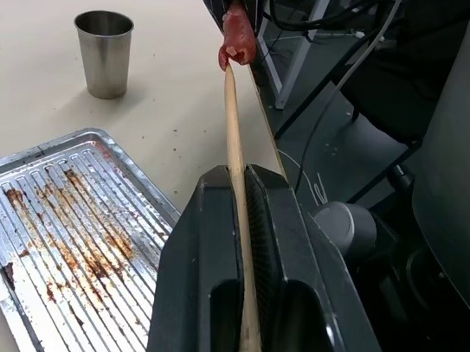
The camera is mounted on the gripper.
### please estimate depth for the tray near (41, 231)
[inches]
That's 9.9 in.

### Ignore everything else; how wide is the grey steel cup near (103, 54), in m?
That'd be about 0.050 m.

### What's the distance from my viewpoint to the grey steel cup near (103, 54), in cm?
35.6 cm.

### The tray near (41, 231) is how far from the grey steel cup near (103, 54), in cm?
Straight line: 19.3 cm.

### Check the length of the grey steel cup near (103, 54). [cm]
10.1 cm.

